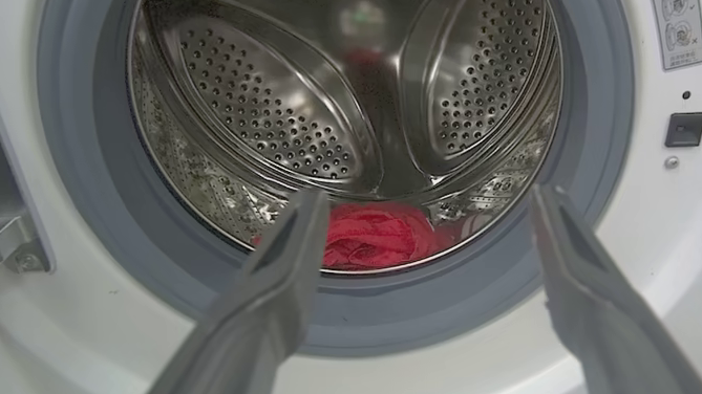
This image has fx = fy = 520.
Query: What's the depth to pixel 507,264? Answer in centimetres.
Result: 35.8 centimetres
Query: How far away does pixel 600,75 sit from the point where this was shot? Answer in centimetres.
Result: 27.6 centimetres
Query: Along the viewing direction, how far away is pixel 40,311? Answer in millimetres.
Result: 381 millimetres
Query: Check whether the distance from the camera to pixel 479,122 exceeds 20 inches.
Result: yes
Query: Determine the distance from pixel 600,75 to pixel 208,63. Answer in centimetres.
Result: 56.1 centimetres
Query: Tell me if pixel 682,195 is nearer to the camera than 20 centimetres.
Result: no
